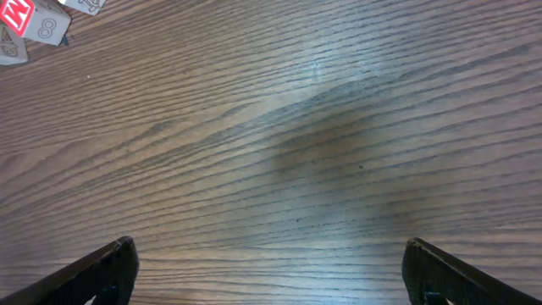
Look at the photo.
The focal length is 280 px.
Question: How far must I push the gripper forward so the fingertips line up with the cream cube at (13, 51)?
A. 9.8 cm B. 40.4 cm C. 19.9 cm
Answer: C

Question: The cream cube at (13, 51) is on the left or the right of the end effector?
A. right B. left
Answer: B

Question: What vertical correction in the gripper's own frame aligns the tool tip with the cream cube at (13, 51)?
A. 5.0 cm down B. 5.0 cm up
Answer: B

